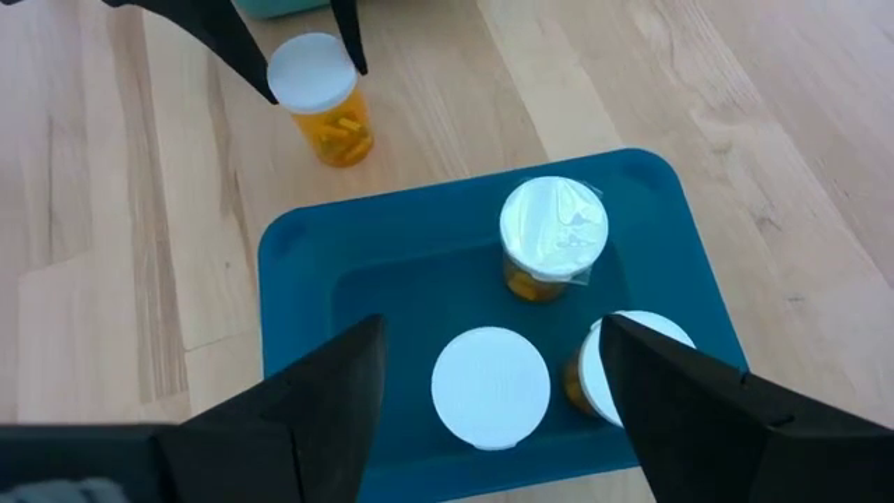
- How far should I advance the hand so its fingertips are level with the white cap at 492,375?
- about 0.05 m
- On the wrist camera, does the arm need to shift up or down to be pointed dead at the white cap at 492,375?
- down
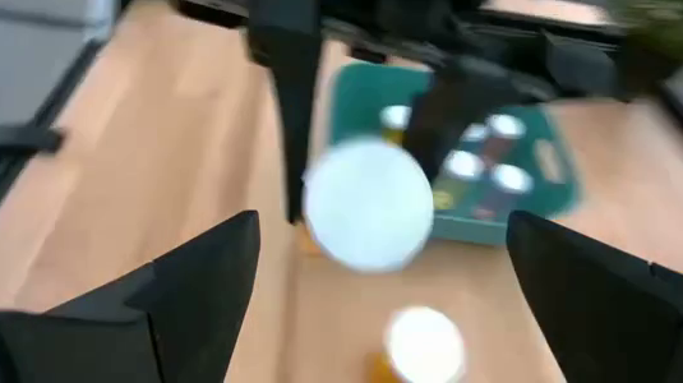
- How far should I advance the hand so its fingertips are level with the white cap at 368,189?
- about 0.03 m
